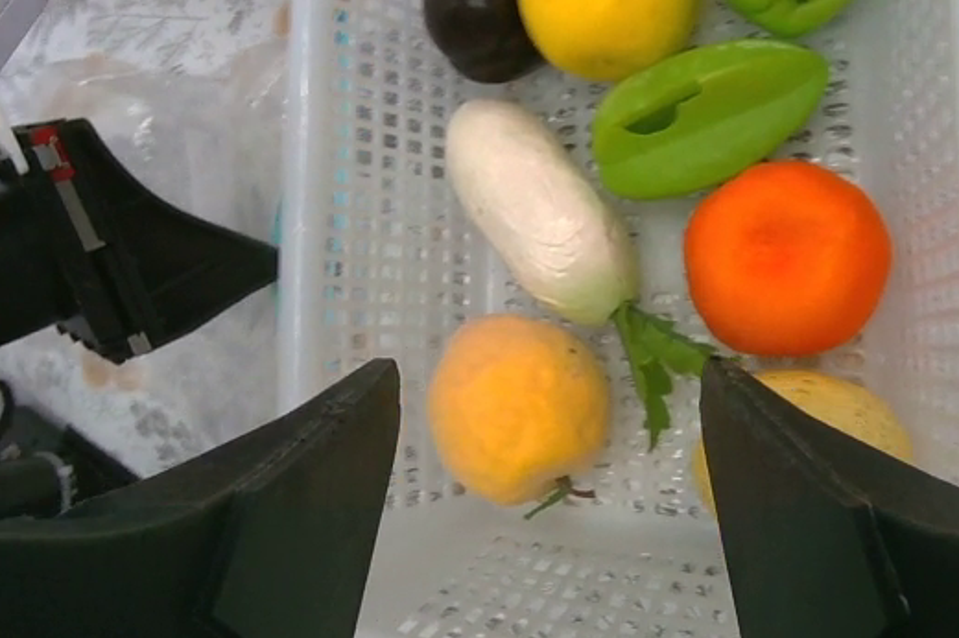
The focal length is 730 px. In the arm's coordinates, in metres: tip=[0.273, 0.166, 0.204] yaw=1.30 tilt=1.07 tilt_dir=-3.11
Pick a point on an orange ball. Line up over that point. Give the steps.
Orange ball: pixel (786, 244)
Where the gripper would land: (763, 373)
Error right in the picture ≈ 0.024 m
Error up in the picture ≈ 0.045 m
Picture right, in the arm's axes = (cos(yaw), sin(yaw)) = (cos(1.30), sin(1.30)) = (0.267, 0.964)
Picture up, in the arm's axes = (-sin(yaw), cos(yaw)) = (-0.964, 0.267)
Move = error right × picture right + error up × picture up = 0.024 × (0.267, 0.964) + 0.045 × (-0.964, 0.267) = (-0.037, 0.035) m
New position = tip + move = (0.273, 0.166) + (-0.037, 0.035) = (0.236, 0.201) m
Length of the move = √((-0.037)² + 0.035²) = 0.051 m
Lined up before moving (within 0.02 m)? 0.051 ≥ 0.02, so no
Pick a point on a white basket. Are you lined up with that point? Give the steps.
White basket: pixel (585, 609)
Where the gripper would land: (763, 373)
Error right in the picture ≈ -0.059 m
Error up in the picture ≈ -0.092 m
Picture right, in the arm's axes = (cos(yaw), sin(yaw)) = (cos(1.30), sin(1.30)) = (0.267, 0.964)
Picture up, in the arm's axes = (-sin(yaw), cos(yaw)) = (-0.964, 0.267)
Move = error right × picture right + error up × picture up = -0.059 × (0.267, 0.964) + (-0.092) × (-0.964, 0.267) = (0.073, -0.081) m
New position = tip + move = (0.273, 0.166) + (0.073, -0.081) = (0.346, 0.085) m
Length of the move = √(0.073² + (-0.081)²) = 0.109 m
Lined up (within 0.02 m)? 0.109 ≥ 0.02, so no
